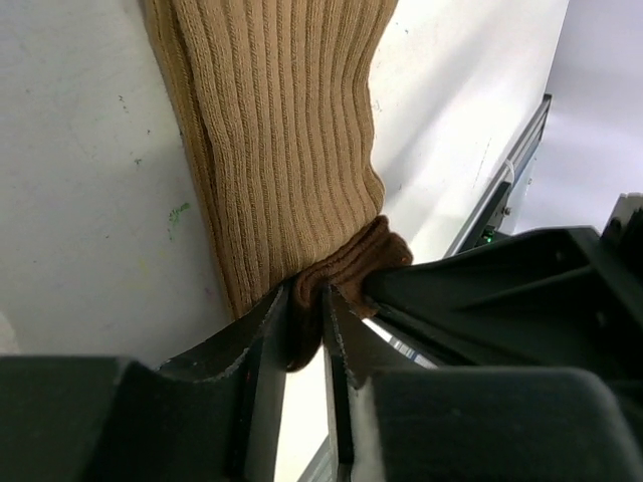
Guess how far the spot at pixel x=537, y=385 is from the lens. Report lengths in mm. 32 millimeters
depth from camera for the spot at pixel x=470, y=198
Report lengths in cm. 37.3 centimeters
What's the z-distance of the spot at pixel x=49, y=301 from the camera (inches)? 3.3 inches
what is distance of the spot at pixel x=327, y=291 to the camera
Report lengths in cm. 14.1 centimeters
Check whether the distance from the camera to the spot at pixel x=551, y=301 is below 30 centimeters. Yes
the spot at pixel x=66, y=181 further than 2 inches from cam Yes
